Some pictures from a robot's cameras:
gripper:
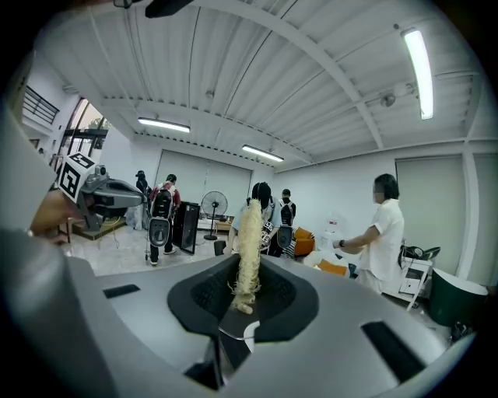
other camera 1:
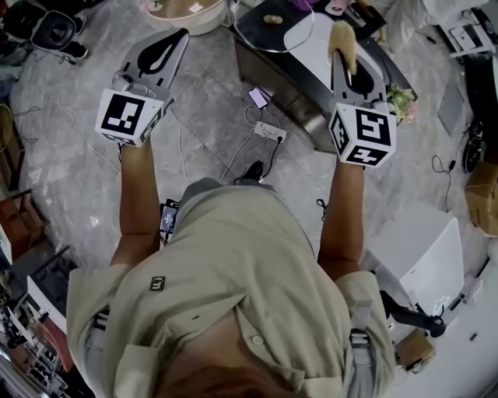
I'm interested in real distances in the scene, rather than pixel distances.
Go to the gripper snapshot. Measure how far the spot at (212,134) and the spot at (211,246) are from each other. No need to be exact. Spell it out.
ten feet
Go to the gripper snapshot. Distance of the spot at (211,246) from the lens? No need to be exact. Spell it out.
nine feet
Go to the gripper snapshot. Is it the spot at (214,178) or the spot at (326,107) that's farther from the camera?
the spot at (214,178)
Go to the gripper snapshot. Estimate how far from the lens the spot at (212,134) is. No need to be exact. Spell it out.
ten feet
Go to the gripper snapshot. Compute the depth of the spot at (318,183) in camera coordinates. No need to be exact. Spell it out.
ten feet
